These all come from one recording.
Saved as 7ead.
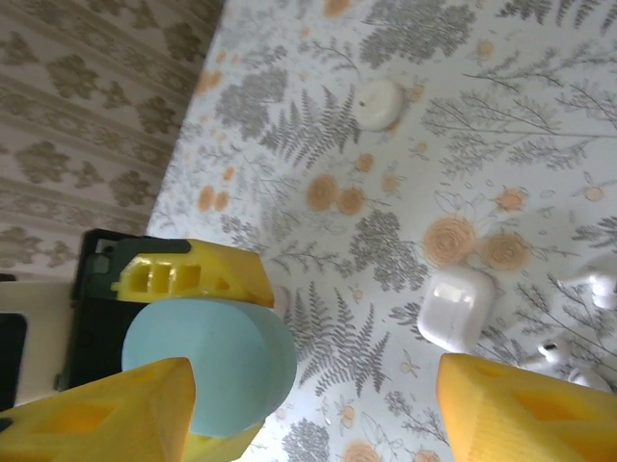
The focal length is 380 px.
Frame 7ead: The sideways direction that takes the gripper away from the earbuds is left.
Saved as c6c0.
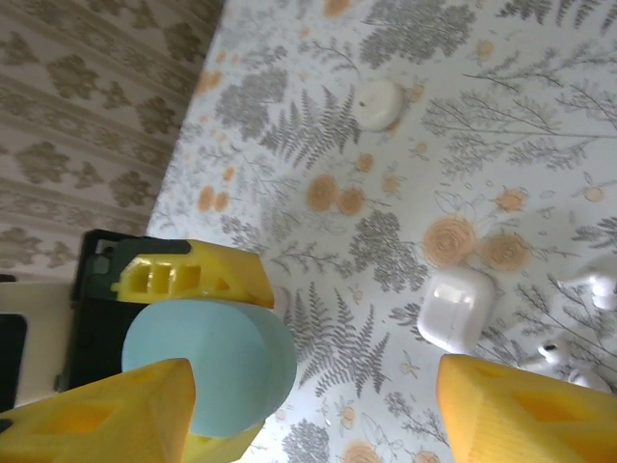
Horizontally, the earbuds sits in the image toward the right.
